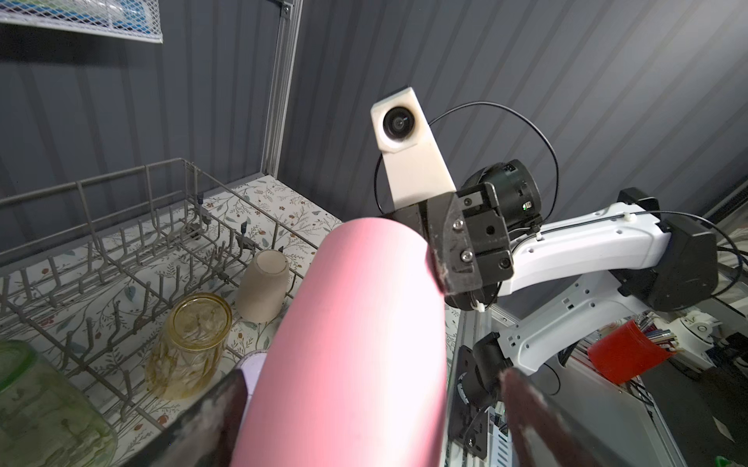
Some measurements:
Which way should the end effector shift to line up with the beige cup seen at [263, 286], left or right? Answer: Left.
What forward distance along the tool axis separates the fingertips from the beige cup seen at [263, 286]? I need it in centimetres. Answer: Approximately 26.4 centimetres.
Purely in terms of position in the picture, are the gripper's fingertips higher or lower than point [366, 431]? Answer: Higher.
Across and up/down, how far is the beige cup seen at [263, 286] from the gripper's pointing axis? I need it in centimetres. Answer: Left by 16.5 centimetres; down by 15.8 centimetres.
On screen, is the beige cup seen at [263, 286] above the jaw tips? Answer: Yes.
